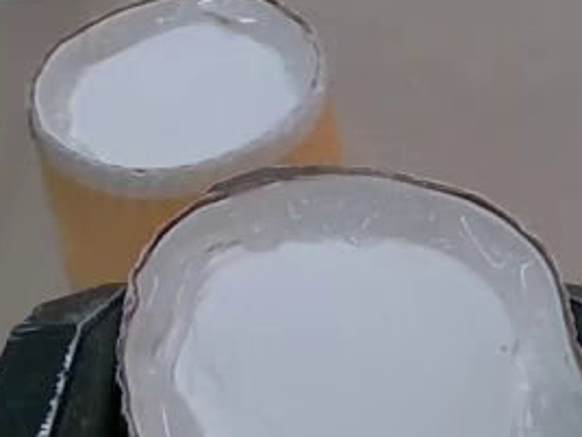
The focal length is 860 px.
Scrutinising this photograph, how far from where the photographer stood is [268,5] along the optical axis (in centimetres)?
16.7

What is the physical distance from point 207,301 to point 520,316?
0.032 m

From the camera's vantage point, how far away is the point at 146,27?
0.165m

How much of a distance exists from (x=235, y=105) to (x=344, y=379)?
0.076 meters

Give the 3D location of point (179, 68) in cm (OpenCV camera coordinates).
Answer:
(-2.0, -2.7, 15.6)

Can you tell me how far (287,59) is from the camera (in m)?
0.156

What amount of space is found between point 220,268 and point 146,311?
0.010 m

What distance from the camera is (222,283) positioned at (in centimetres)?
9.3

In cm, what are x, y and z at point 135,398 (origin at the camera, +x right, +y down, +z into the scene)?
(-1.5, 1.7, 8.0)

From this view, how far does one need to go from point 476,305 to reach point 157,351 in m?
0.033

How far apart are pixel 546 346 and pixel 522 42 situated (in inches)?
9.04

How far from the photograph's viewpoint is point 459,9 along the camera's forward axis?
1.019ft

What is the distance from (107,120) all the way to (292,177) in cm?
5.6

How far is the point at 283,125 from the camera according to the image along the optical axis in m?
0.146

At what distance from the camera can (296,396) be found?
8.1cm

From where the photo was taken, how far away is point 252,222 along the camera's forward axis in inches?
3.91

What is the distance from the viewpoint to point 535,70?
28.3cm

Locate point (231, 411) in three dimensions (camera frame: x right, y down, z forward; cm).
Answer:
(-0.6, 1.8, 8.0)
